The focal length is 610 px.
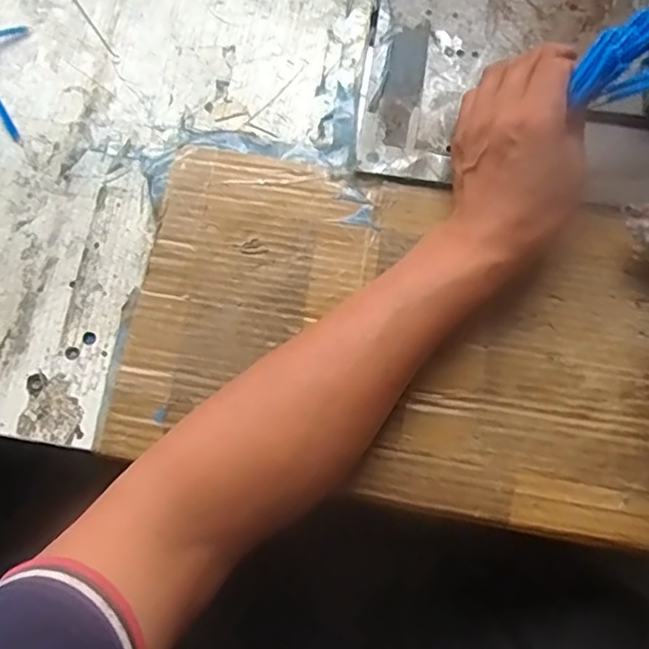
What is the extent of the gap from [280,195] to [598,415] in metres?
0.256

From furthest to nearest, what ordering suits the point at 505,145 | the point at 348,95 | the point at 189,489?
the point at 348,95, the point at 505,145, the point at 189,489

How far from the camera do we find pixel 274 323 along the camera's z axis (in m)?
0.417

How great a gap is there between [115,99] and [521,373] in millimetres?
359

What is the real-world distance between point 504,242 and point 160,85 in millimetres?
290

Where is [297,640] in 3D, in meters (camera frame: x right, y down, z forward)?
(-0.020, 0.216, 0.461)

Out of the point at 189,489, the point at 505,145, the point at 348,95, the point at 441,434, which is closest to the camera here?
the point at 189,489

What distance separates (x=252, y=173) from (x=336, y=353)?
0.525ft

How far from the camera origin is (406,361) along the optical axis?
1.188 feet

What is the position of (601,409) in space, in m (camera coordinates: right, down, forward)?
(0.175, 0.051, 0.401)

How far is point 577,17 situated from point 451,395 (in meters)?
0.310

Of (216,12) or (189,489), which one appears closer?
(189,489)

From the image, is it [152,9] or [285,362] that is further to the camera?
[152,9]

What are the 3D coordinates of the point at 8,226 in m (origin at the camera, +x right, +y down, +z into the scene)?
(-0.231, -0.073, 0.434)

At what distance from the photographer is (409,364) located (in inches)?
14.35

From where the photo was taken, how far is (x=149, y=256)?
1.394ft

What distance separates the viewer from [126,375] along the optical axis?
409 millimetres

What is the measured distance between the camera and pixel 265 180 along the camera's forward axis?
0.431 metres

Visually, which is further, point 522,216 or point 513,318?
point 513,318

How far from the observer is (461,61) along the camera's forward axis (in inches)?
17.33

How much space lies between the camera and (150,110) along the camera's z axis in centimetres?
45.2

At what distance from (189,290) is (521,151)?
235 millimetres

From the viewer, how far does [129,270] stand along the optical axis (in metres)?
0.426
